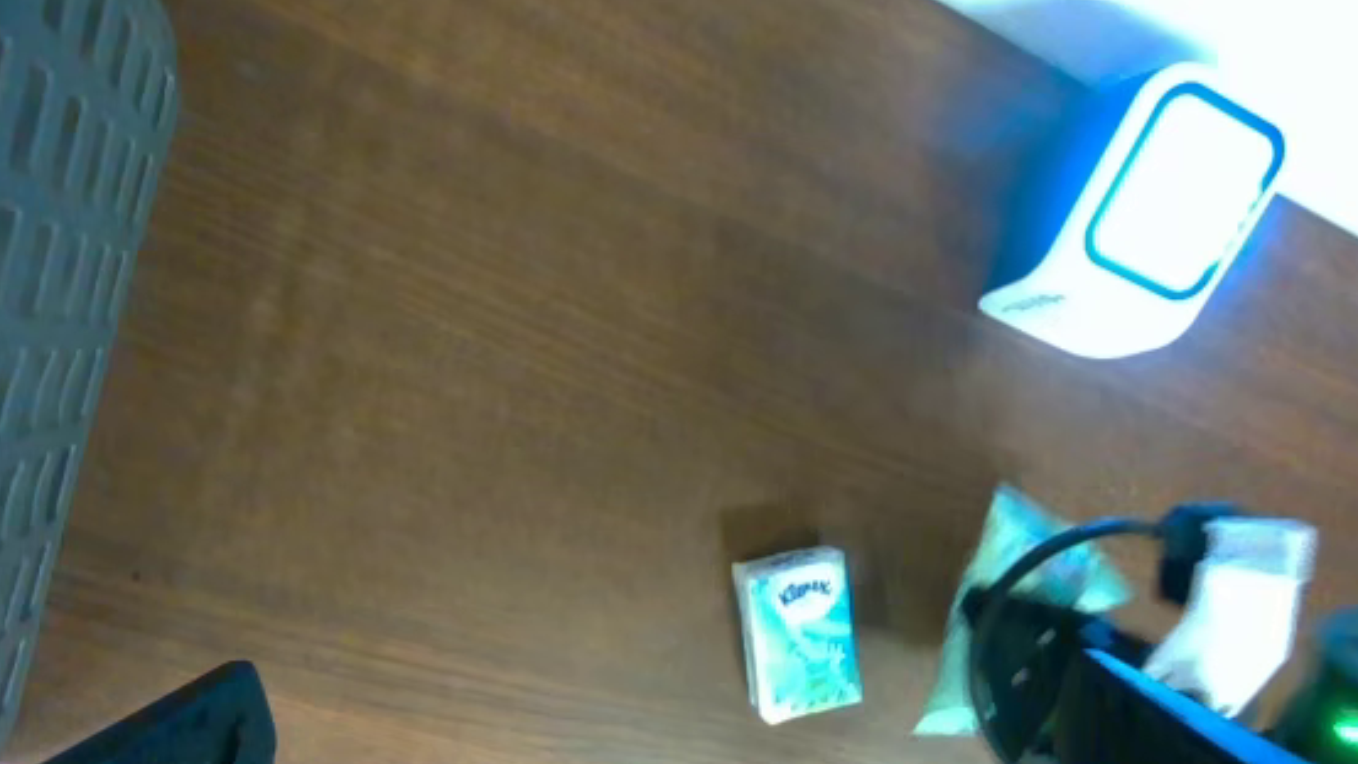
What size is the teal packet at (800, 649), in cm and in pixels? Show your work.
True size ≈ 7.8 cm
Edge pixels: (787, 554), (809, 712)
Apparent size = √((809 − 787)² + (712 − 554)²) = 160 px
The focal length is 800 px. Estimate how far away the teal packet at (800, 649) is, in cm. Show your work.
Distance from the camera = focal length × true size ÷ apparent size = 800 × 7.8 ÷ 160 = 39.0 cm
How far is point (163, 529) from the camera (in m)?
0.343
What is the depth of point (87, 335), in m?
0.294
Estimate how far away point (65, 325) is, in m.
0.268
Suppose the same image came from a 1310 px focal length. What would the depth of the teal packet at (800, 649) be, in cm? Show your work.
Distance from the camera = focal length × true size ÷ apparent size = 1310 × 7.8 ÷ 160 = 63.9 cm
